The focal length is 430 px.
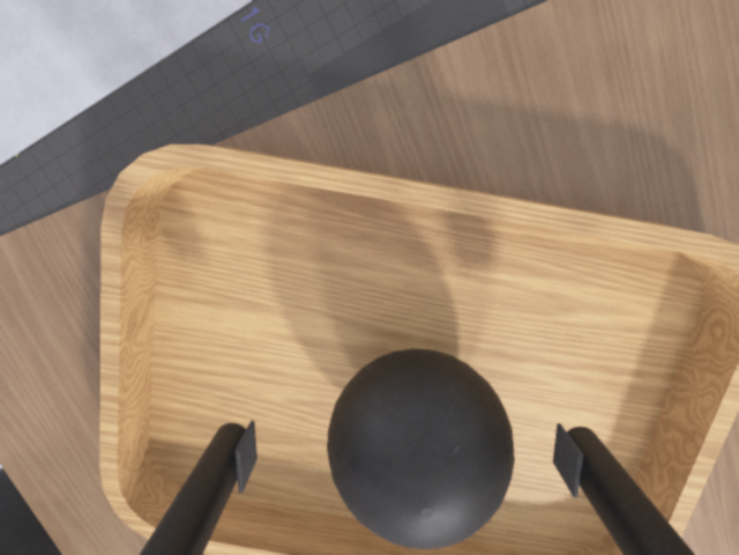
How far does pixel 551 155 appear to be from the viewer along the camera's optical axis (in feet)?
0.537

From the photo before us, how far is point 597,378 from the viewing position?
18.3 centimetres

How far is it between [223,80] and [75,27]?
1.074 metres

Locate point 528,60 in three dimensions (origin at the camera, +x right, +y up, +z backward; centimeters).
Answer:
(5.8, 7.9, -15.6)

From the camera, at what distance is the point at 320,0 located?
15.4cm

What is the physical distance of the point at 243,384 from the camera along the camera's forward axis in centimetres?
19.1

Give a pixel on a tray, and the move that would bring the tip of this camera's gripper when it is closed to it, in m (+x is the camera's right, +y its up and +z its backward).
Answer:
[371,283], offset (-0.011, 0.052, -0.032)

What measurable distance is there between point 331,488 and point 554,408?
0.109m

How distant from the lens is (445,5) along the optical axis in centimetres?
15.3

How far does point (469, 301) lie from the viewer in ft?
0.580

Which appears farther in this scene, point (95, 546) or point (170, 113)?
point (95, 546)

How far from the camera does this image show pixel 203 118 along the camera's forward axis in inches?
6.56

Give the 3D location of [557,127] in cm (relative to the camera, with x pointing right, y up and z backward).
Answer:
(7.1, 5.6, -16.1)

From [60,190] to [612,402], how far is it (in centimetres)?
25.0

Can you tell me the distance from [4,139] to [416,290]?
1245 mm

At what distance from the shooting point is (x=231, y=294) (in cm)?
18.0

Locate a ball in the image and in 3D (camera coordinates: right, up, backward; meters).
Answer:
(420, 449), at (0.015, -0.050, -0.125)

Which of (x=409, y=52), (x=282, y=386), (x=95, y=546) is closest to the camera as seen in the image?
(x=409, y=52)

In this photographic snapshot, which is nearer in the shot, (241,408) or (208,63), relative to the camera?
(208,63)
